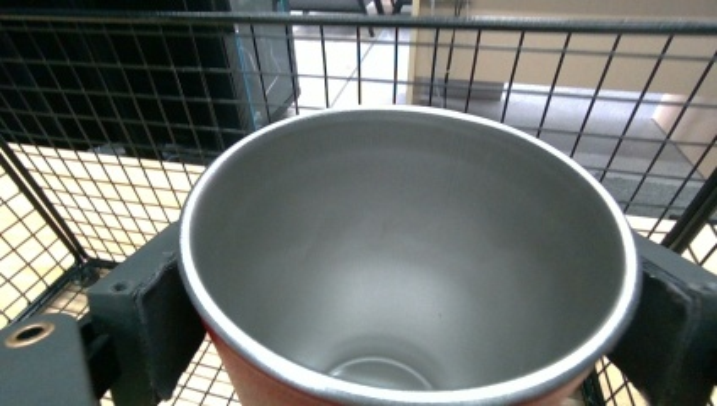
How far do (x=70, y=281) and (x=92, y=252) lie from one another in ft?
0.088

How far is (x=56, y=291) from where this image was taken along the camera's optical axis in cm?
23.6

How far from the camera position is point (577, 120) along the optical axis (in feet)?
5.601

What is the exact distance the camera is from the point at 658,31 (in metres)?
0.099

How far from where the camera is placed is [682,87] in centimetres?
121.2

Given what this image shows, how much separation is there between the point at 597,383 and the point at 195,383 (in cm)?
20.2

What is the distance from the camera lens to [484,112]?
5.799 feet

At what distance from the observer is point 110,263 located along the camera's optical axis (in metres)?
0.253

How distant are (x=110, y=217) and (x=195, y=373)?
0.178 meters

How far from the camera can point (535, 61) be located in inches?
48.91

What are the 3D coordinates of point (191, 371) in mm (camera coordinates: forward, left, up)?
(192, 87, -89)

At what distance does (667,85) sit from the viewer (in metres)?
1.220

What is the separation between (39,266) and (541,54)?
1.391 m

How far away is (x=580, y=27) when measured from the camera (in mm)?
103

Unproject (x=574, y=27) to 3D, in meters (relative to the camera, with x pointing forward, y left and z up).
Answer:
(0.103, -0.061, 0.050)

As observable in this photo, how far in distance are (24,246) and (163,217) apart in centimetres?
9.9

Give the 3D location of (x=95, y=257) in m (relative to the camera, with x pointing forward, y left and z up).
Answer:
(0.254, 0.182, -0.039)
